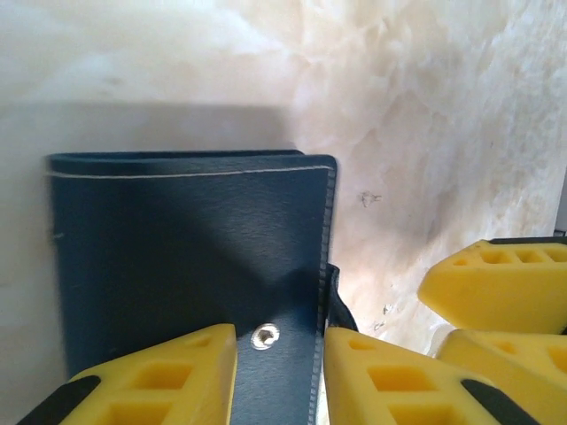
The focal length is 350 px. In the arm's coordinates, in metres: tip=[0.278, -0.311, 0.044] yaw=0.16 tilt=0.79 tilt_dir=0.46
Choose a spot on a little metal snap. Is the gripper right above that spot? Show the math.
Little metal snap: pixel (264, 335)
Spot straight below the gripper: (258, 328)
Gap right in the picture ≈ 0.002 m
Gap up in the picture ≈ -0.003 m
Picture right, in the arm's axes = (cos(yaw), sin(yaw)) = (cos(0.16), sin(0.16)) = (0.987, 0.159)
Picture up, in the arm's axes = (-sin(yaw), cos(yaw)) = (-0.159, 0.987)
Move = gap right * picture right + gap up * picture up = 0.002 * (0.987, 0.159) + (-0.003) * (-0.159, 0.987) = (0.002, -0.003) m
New position = tip + move = (0.278, -0.311) + (0.002, -0.003) = (0.280, -0.314) m
Length of the move = sqrt(0.002^2 + (-0.003)^2) = 0.004 m
Lined up (within 0.02 m)? 0.004 < 0.02, so yes
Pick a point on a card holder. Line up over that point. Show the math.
Card holder: pixel (178, 248)
Spot straight below the gripper: (258, 328)
Gap right in the picture ≈ -0.021 m
Gap up in the picture ≈ 0.029 m
Picture right, in the arm's axes = (cos(yaw), sin(yaw)) = (cos(0.16), sin(0.16)) = (0.987, 0.159)
Picture up, in the arm's axes = (-sin(yaw), cos(yaw)) = (-0.159, 0.987)
Move = gap right * picture right + gap up * picture up = -0.021 * (0.987, 0.159) + 0.029 * (-0.159, 0.987) = (-0.025, 0.025) m
New position = tip + move = (0.278, -0.311) + (-0.025, 0.025) = (0.253, -0.286) m
Length of the move = sqrt((-0.025)^2 + 0.025^2) = 0.035 m
Lined up before the move (within 0.02 m)? 0.035 >= 0.02, so no
